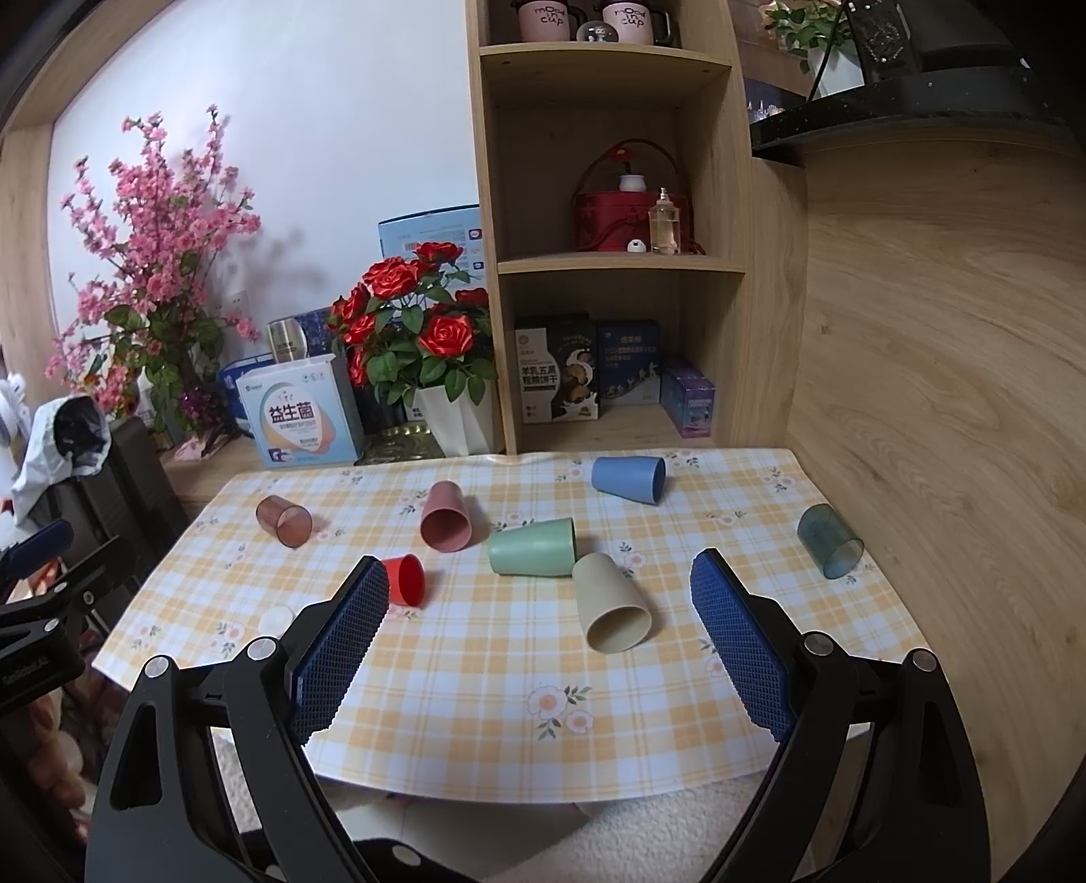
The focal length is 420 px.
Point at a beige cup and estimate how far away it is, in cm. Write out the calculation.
Position in the image: (616, 627)
Endpoints: (578, 612), (638, 591)
Apparent span = √((638 − 578)² + (612 − 591)²) = 64 px
Actual span ≈ 6.4 cm
Distance = focal length × actual span ÷ apparent span = 420 × 6.4 ÷ 64 = 42.0 cm
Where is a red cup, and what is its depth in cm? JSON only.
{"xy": [446, 526], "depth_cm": 59.2}
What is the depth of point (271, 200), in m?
0.823
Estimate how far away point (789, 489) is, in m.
0.623
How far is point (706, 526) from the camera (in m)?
0.572
